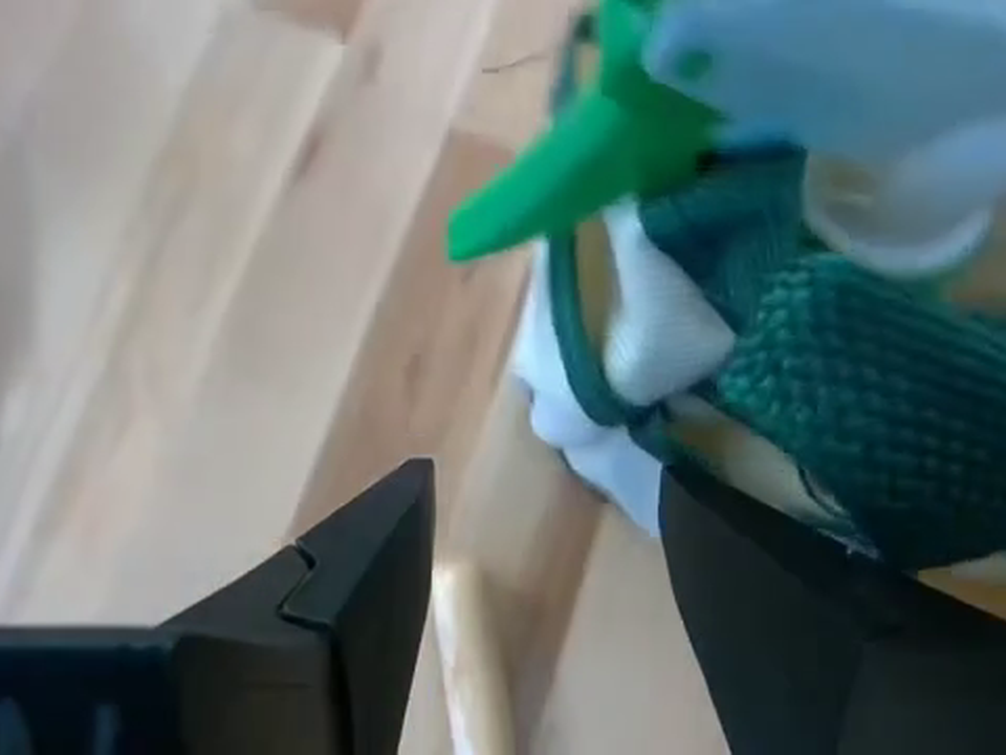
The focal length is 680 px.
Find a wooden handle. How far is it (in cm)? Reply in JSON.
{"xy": [466, 638], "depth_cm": 19.6}
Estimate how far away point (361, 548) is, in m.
0.07
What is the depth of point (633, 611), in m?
0.20
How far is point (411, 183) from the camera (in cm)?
23.0
